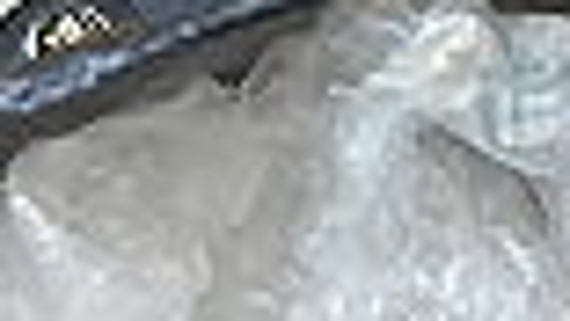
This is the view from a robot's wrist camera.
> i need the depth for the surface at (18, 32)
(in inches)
Roughly 18.6 in.
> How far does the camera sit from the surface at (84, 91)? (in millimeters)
I'd estimate 141 mm.
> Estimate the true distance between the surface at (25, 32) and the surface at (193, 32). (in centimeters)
Roughly 36.7 cm.
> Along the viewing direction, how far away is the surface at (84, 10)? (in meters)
Depth: 0.473 m.
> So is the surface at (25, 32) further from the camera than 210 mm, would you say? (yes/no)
Yes.
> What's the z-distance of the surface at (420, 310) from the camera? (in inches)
It's roughly 5.3 in from the lens.
